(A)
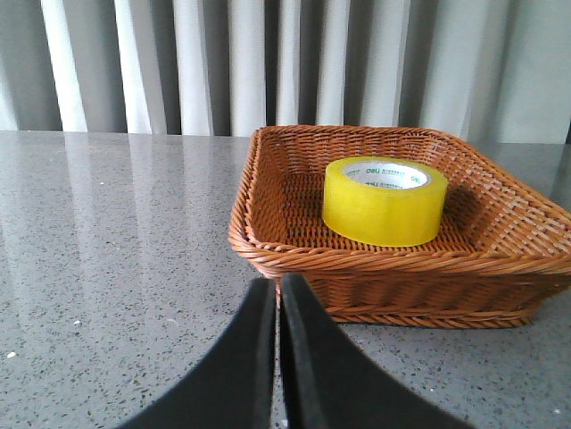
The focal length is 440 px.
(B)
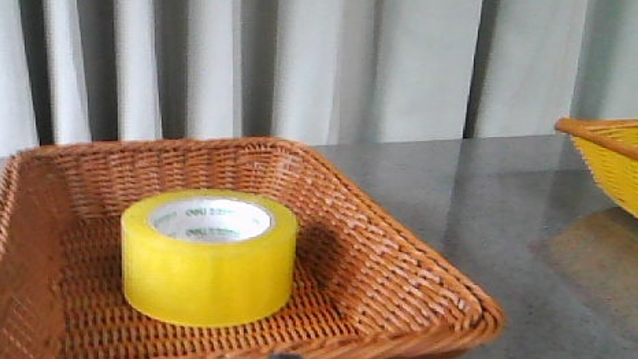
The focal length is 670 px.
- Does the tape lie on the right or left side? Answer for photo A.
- right
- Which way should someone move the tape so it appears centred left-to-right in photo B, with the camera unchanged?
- right
